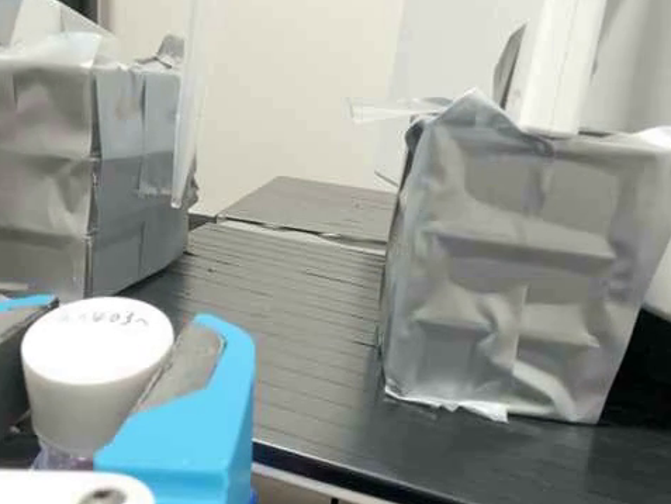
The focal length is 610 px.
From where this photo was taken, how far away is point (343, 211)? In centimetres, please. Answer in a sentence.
Point (343, 211) has a depth from the camera of 60.2 cm.
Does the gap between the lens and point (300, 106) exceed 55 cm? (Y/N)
Y
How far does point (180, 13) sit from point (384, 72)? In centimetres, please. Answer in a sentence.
Point (384, 72) and point (180, 13) sit about 42.5 cm from each other.
